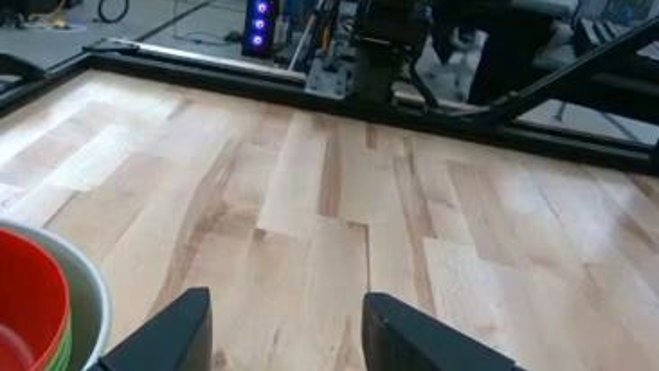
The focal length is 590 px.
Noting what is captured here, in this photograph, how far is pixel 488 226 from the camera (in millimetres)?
537

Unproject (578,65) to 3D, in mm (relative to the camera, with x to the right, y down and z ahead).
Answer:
(290, -141, 755)

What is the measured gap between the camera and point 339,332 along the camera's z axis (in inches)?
13.96

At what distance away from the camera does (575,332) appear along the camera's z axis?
0.414m

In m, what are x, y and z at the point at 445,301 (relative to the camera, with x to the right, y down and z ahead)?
(0.077, 0.080, 0.413)

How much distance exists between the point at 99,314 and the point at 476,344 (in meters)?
0.170

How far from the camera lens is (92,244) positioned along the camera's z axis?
378 millimetres

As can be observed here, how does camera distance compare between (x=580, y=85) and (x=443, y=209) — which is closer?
(x=443, y=209)

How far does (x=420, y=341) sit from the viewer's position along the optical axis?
3.37 inches

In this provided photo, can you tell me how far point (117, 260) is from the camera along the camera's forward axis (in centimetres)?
37.0

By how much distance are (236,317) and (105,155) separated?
246 millimetres

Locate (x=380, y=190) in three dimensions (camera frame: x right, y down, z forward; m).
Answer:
(0.045, 0.005, 0.560)

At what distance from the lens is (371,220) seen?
50.1 cm

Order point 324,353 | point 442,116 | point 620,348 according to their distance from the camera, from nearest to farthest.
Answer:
point 324,353 < point 620,348 < point 442,116

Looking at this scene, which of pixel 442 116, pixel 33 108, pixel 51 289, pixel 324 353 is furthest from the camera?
pixel 442 116

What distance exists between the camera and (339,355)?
0.336 meters

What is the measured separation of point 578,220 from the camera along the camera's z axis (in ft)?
1.940

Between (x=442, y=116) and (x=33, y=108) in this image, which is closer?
(x=33, y=108)

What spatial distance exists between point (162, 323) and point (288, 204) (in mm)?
407

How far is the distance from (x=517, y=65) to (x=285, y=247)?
29.95 inches

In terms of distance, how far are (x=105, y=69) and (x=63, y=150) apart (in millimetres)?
274

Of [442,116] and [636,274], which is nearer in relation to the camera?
[636,274]

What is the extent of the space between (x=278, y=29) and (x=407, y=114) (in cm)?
307.4
